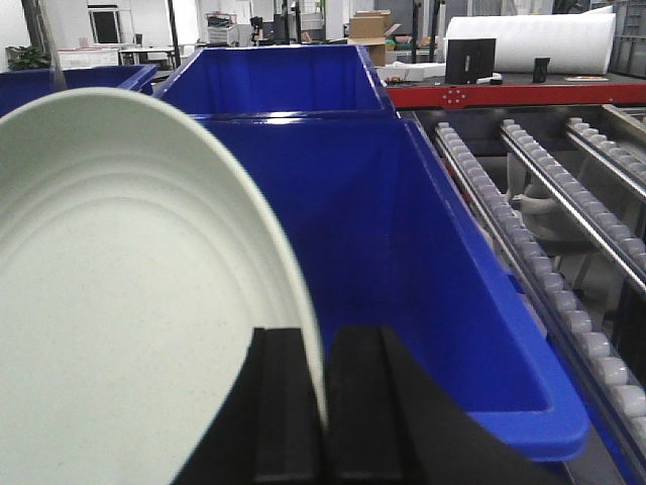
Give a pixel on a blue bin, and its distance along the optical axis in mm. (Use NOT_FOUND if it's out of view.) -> (424, 263), 501 mm
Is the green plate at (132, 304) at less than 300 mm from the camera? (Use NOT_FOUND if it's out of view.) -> yes
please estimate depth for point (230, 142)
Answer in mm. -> The estimated depth of point (230, 142) from the camera is 633 mm.
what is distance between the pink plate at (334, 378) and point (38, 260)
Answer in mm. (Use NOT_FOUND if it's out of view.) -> NOT_FOUND
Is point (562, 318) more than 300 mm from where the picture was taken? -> yes
